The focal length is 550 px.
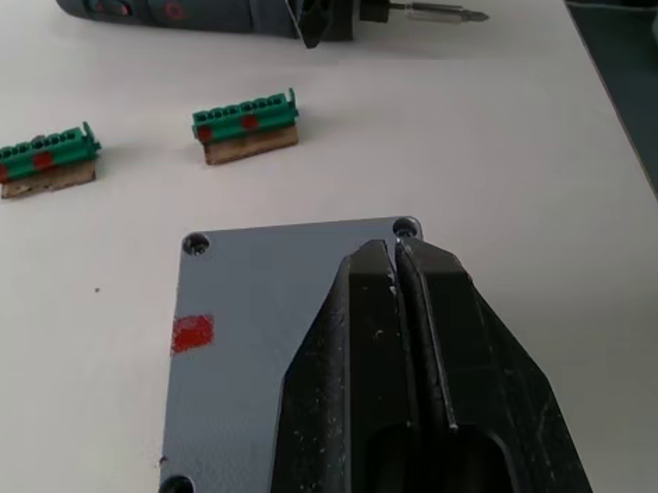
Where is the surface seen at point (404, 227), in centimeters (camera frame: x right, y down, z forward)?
(2.2, -0.6, 16.0)

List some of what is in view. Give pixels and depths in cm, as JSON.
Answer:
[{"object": "box", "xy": [255, 357], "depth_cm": 14.8}]

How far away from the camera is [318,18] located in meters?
0.260

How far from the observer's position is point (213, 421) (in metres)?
0.140

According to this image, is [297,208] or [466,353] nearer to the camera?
[466,353]

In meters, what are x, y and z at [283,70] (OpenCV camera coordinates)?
(-0.024, -0.093, 0.285)

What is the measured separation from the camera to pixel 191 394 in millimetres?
143

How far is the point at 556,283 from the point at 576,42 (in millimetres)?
154

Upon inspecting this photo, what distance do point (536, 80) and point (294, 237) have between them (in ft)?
0.601

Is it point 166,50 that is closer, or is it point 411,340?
point 411,340

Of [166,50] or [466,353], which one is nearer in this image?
[466,353]

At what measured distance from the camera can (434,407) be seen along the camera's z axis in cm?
6.2

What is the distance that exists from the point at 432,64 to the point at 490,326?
0.242 meters

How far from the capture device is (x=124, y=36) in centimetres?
30.6

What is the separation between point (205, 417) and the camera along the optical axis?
140 millimetres

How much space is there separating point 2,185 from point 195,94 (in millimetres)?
100

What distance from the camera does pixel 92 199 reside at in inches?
9.69

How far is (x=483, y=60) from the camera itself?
11.25 inches
